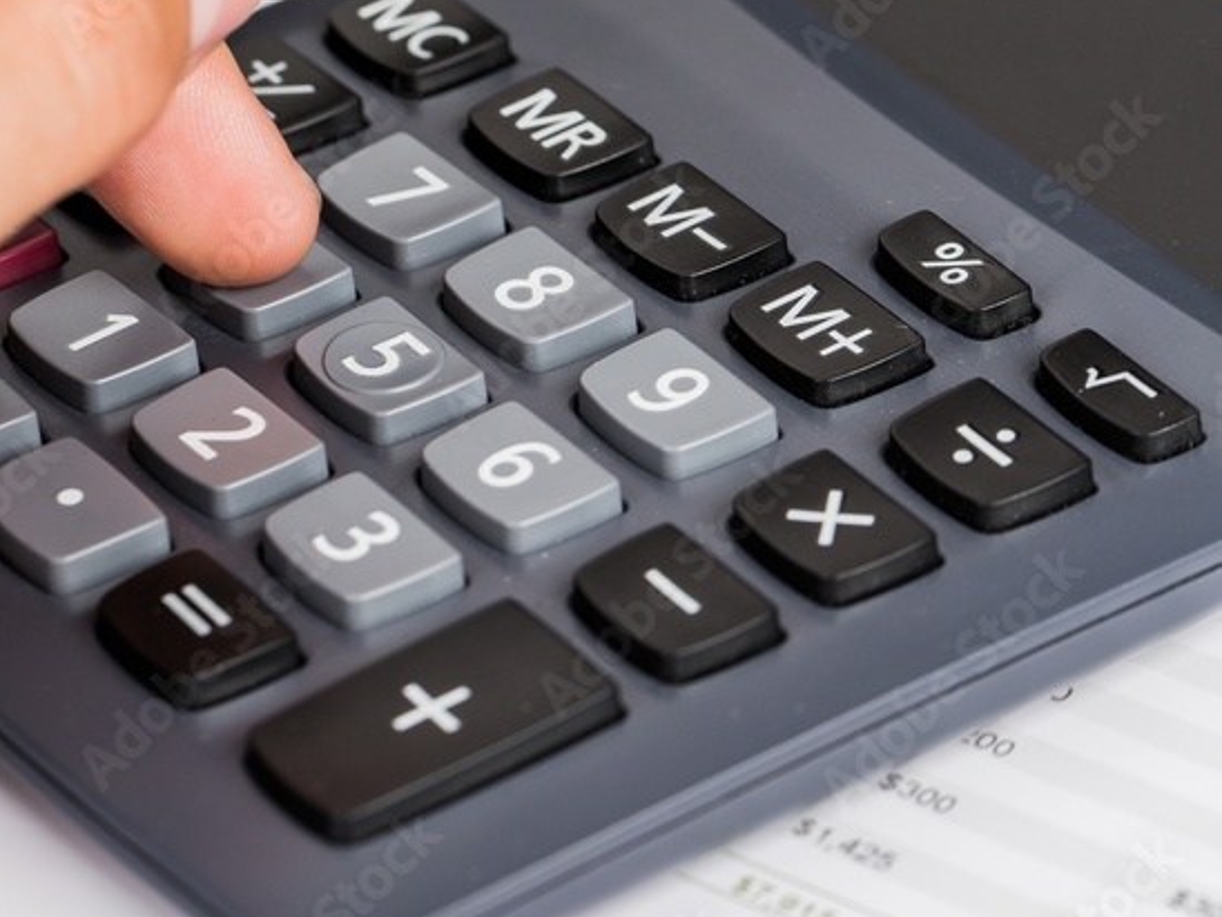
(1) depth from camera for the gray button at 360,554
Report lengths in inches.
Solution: From where the picture was taken, the gray button at 360,554 is about 11.7 in away.
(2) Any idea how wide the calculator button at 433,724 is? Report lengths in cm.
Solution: The calculator button at 433,724 is approximately 1.1 cm in width.
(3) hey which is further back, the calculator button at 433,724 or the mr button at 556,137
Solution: Checking the calculator button at 433,724 against the mr button at 556,137, the farther from the camera turns out to be the mr button.
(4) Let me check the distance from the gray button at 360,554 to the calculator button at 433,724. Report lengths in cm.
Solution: The straight-line distance between the gray button at 360,554 and the calculator button at 433,724 is 1.8 cm.
